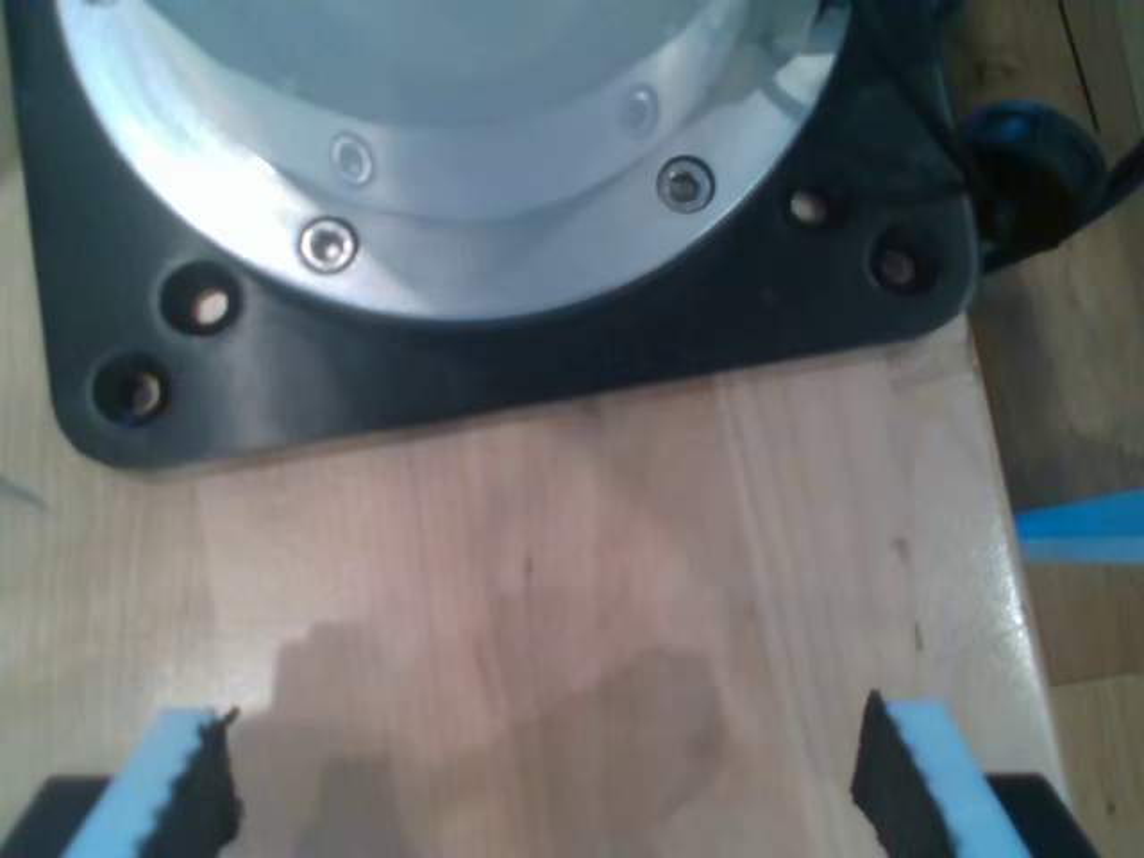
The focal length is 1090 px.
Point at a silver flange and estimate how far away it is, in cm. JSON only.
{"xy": [501, 269], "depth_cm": 15.2}
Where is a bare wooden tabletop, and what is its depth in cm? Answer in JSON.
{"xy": [590, 571], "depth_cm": 17.2}
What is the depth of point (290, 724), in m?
0.170
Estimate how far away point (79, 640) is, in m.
0.170
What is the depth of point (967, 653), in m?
0.172
